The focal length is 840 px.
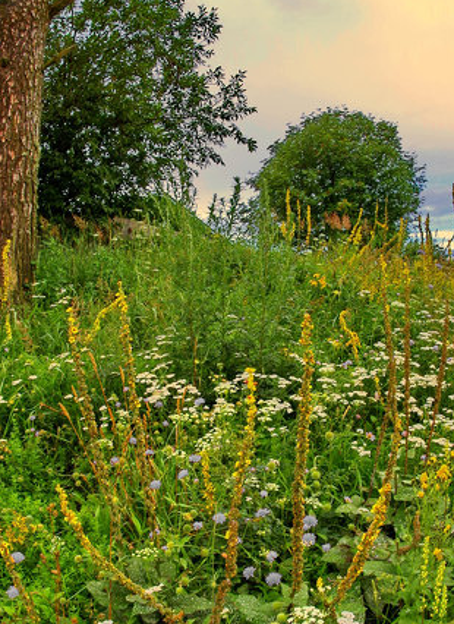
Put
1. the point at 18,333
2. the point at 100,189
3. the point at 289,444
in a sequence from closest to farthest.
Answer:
1. the point at 289,444
2. the point at 18,333
3. the point at 100,189

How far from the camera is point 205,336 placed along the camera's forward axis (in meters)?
4.98

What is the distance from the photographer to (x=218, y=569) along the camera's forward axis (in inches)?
131

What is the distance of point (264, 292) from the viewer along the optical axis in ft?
16.2

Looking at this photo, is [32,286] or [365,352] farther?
[32,286]

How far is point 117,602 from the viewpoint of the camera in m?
3.02

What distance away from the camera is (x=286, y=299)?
5478 millimetres

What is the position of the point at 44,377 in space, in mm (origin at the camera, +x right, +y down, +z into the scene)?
(-1087, 387, 5057)

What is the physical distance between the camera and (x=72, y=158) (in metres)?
14.1

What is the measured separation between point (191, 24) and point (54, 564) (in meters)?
14.0

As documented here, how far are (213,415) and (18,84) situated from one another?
6.16m

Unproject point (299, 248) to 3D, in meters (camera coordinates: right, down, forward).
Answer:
(0.64, -0.57, 7.45)

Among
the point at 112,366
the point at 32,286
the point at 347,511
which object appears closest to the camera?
the point at 347,511

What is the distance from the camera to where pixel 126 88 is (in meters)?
14.2

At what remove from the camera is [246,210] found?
605 centimetres

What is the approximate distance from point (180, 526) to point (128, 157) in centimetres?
1171

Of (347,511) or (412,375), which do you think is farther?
(412,375)

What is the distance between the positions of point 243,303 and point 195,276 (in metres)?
0.49

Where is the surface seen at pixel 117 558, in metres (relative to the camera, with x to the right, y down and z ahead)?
(-0.42, 0.96, 3.31)

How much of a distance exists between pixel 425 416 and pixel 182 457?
48.5 inches

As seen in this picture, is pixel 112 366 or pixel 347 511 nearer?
pixel 347 511

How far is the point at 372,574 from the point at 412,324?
2518mm

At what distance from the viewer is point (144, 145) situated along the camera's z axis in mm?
14473
